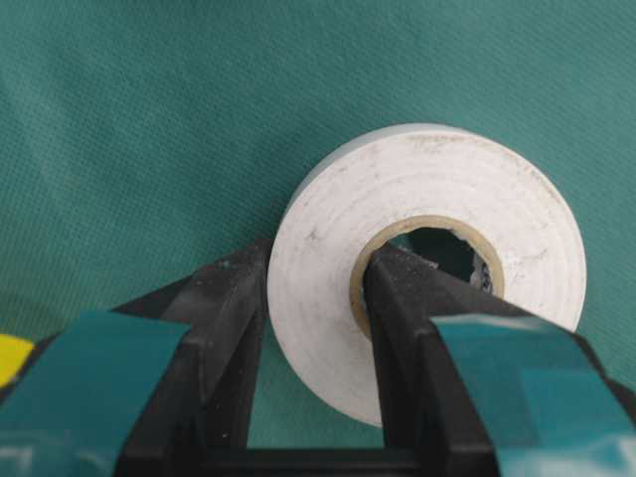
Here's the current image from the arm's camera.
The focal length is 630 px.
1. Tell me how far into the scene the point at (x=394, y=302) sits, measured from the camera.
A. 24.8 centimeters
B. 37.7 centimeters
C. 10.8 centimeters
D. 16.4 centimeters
C
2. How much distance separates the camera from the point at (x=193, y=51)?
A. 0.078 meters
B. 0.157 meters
B
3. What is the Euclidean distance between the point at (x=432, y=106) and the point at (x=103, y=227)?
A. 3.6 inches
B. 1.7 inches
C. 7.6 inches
A
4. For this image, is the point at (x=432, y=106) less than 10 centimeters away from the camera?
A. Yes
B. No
B
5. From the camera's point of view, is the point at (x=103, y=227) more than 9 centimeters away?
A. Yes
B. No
A
